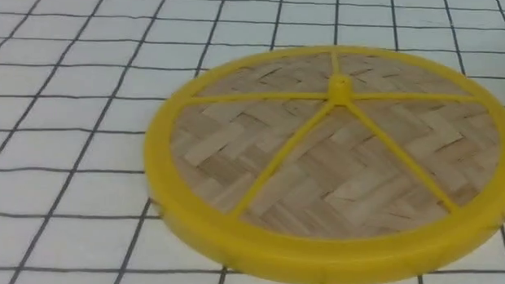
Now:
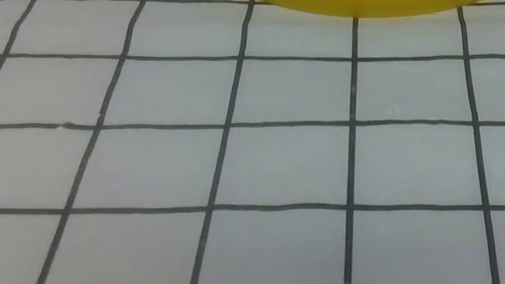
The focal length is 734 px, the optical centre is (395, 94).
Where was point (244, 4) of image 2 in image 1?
[217, 273]
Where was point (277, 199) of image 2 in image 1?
out of view
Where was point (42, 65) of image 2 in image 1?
out of view
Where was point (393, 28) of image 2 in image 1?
out of view
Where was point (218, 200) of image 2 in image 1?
out of view
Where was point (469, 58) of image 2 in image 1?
out of view
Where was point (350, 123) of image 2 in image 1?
out of view
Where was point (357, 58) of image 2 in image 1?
out of view
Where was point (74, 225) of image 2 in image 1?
out of view
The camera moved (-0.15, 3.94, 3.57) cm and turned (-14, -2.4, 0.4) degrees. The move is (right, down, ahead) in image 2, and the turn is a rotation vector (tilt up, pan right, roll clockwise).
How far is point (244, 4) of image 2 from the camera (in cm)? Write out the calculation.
In image 1: (217, 273)
Lens distortion: small
With the camera's turn undone = (217, 273) rotated by (14, 2.4, -0.4) degrees = (255, 91)
Shift in y = 91 - 4 = 87 px
Pixels from centre = 91 - 94 = -3 px
Depth = (focal length · move down - pixels from centre · move ahead) / shift = (734 · 3.94 - (-3) · 3.57) / 87 = (2891.96 - (-10.71)) / 87 = 2902.67 / 87 = 33.4 cm
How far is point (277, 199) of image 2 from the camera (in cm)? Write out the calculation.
In image 1: out of view, so can't triangulate
Depth by eye ≈ 25.5 cm
